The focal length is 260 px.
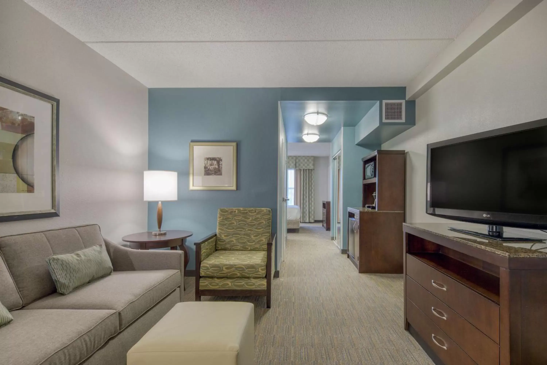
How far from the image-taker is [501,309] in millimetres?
1156

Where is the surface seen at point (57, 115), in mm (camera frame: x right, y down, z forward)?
(-1737, -541, 2061)

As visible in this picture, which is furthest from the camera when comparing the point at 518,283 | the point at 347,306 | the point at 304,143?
the point at 304,143

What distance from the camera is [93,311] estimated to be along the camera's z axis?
4.73ft

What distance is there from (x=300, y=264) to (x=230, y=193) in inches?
63.8

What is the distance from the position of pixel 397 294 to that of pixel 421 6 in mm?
2701

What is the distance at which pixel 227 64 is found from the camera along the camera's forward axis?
2.71 meters

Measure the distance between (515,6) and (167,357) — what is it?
2.78m

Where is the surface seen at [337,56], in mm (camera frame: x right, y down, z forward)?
(630, -1239, 2521)

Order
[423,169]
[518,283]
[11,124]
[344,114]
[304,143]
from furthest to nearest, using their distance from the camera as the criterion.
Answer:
[304,143], [344,114], [423,169], [11,124], [518,283]

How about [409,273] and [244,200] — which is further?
[244,200]

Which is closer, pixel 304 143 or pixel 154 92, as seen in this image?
pixel 154 92

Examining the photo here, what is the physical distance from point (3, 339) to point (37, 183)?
119 centimetres

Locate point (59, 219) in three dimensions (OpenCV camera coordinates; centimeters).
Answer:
(-175, 30, 210)

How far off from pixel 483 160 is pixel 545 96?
0.50 metres

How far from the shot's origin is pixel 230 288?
7.80ft

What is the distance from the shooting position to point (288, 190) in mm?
9367

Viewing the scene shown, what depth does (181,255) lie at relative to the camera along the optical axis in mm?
2293

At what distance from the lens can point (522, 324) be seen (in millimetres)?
1123

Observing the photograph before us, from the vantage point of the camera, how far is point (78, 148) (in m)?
2.29

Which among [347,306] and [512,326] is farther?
[347,306]

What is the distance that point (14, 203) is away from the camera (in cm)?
177

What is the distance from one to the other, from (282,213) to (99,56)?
3.05 meters
